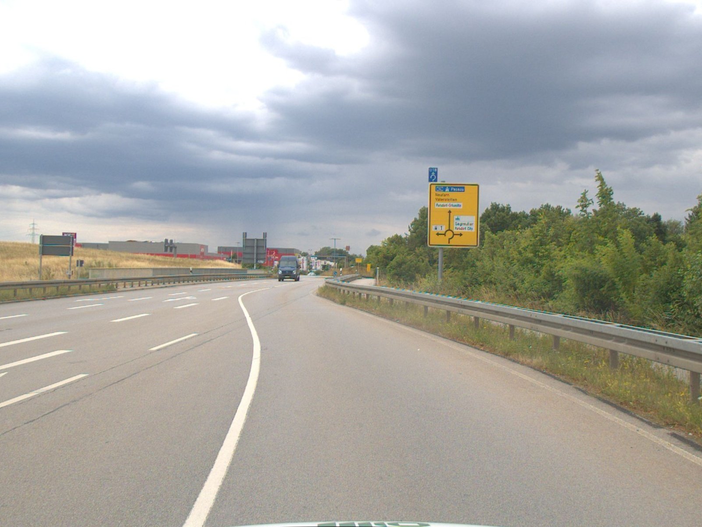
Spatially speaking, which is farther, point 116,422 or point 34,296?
point 34,296

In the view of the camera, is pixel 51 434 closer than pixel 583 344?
Yes

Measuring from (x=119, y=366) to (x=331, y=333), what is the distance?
19.7 feet

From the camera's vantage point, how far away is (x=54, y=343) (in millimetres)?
13700

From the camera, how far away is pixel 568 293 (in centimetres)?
1981

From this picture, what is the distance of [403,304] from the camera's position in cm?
2390

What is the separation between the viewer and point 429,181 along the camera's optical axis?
32.5 metres

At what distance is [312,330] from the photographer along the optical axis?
16.5 m

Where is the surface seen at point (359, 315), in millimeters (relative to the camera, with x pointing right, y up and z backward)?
(243, -1478, -20960)

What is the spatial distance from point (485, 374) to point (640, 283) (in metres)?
9.40

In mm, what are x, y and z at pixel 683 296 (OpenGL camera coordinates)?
(7524, -713, -16204)

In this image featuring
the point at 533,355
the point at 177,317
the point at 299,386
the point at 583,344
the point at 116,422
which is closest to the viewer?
the point at 116,422

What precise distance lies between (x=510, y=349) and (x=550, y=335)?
1.17 m

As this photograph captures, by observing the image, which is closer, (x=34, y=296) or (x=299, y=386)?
(x=299, y=386)

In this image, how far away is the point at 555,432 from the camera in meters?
6.58

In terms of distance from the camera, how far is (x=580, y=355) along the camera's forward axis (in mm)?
11168

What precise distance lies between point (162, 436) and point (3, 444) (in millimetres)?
1336

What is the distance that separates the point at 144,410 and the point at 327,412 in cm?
194

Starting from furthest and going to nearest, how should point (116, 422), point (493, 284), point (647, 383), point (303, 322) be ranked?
1. point (493, 284)
2. point (303, 322)
3. point (647, 383)
4. point (116, 422)

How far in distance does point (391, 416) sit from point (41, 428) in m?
3.35

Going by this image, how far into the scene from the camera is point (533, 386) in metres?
9.12

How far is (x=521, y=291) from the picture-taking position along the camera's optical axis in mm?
24629

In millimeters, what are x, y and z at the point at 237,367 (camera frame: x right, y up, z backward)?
(-1698, -1484, -10568)
